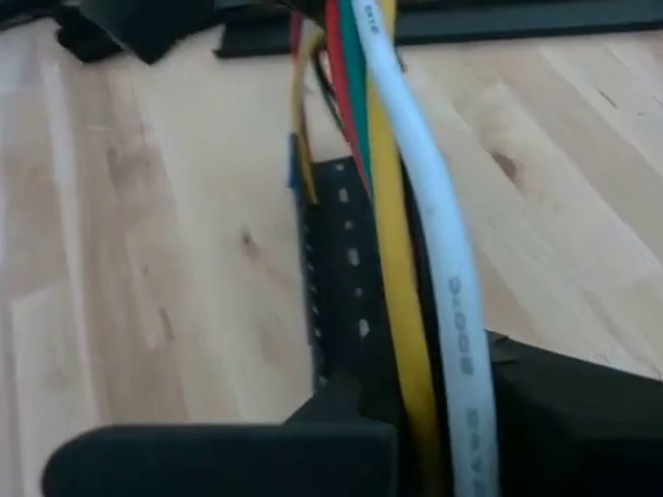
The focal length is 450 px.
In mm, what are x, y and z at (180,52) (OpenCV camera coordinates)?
(-140, -183, 430)

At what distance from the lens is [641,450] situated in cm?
3.3

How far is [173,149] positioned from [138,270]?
4.22 inches

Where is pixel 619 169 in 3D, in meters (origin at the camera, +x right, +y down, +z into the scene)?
(0.195, -0.054, 0.292)

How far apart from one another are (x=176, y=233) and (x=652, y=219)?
32.2 centimetres

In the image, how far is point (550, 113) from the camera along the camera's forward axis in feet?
1.060

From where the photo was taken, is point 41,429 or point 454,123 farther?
point 454,123

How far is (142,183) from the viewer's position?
0.364m

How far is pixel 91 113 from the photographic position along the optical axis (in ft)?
1.349

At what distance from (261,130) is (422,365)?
322mm

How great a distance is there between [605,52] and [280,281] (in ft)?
1.008

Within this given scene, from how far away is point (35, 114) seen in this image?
1.391 ft

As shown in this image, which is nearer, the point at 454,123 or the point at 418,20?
the point at 454,123

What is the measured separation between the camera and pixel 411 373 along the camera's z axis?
74 millimetres

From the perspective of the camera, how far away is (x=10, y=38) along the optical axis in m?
0.486

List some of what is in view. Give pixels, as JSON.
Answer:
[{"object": "cables", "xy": [392, 206]}]

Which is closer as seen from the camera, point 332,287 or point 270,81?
point 332,287

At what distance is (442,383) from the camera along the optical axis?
73mm
